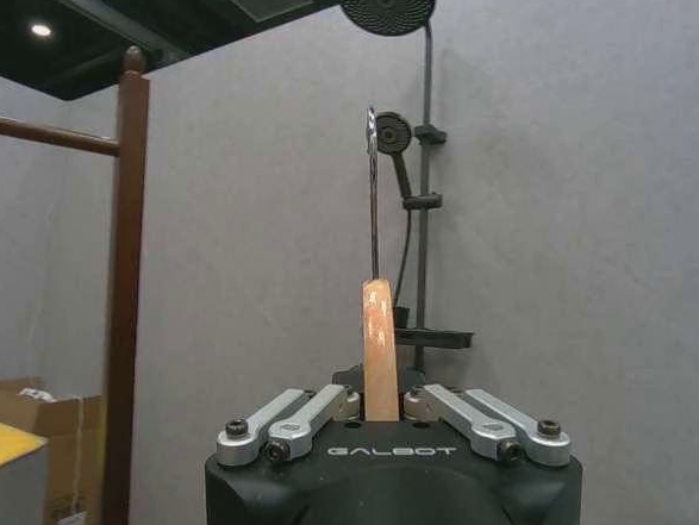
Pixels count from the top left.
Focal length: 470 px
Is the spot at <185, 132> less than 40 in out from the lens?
No
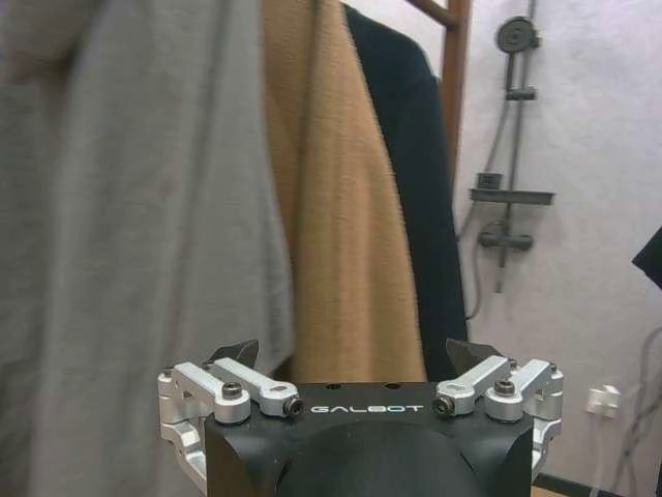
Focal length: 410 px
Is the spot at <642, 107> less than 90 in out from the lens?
Yes
